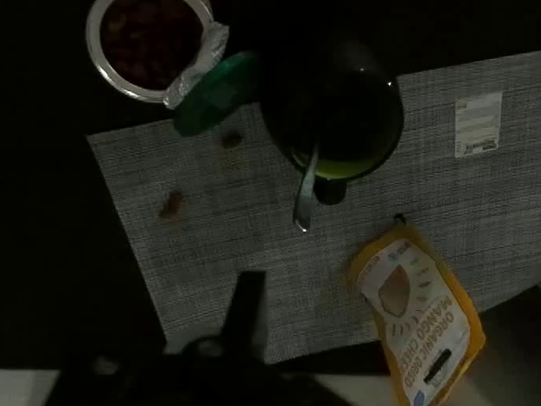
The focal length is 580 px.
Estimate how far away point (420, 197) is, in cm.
58.7
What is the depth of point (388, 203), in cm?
58.4
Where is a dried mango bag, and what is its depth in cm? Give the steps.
Position in the image: (422, 325)
Edges: (387, 231), (449, 393)
Size in pixels = sqrt((449 - 387)^2 + (393 - 231)^2) = 173 px
Actual size ≈ 17.2 cm
Depth = focal length * actual size / size in pixels = 580 * 17.2 / 173 = 57.7 cm
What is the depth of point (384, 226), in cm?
60.1
